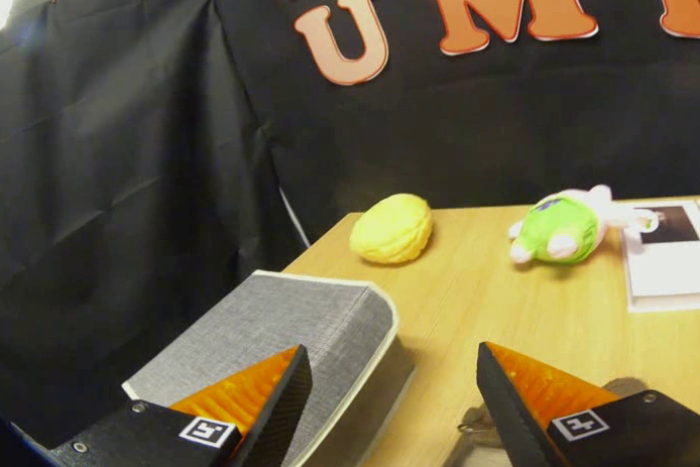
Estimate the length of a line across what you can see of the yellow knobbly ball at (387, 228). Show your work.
Physical size ≈ 14.8 cm
Endpoints: (353, 228), (432, 228)
Size in pixels = 432 - 353 = 79 px
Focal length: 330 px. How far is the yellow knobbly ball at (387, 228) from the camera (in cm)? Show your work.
Distance = focal length * physical size / size in pixels = 330 * 14.8 / 79 = 61.8 cm
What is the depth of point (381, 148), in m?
0.868
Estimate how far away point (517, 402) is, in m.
0.089
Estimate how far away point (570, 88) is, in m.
0.566
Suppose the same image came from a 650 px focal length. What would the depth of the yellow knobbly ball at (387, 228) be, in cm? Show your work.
Distance = focal length * physical size / size in pixels = 650 * 14.8 / 79 = 121.8 cm
